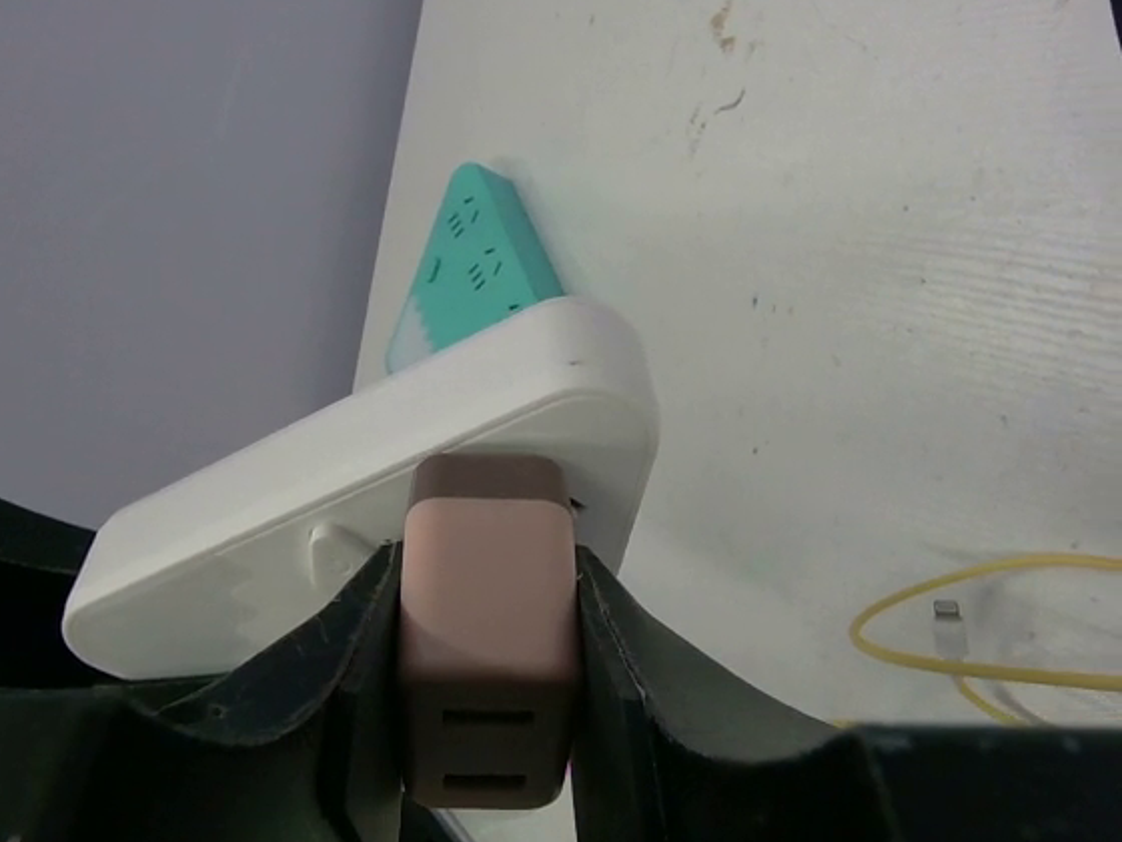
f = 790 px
If the robot picked up the pink USB plug at <487, 660>, which way would it have to carry it in the image to reach the teal plug at <487, 269>, down or up?
Answer:
Up.
Is the pink USB plug at <487, 660> narrow enough for gripper fingers that max out at 1 cm?
Answer:
Nope.
Is the teal plug at <487, 269> farther from or closer to the camera than the pink USB plug at <487, 660>? State which.
Answer:
Farther.
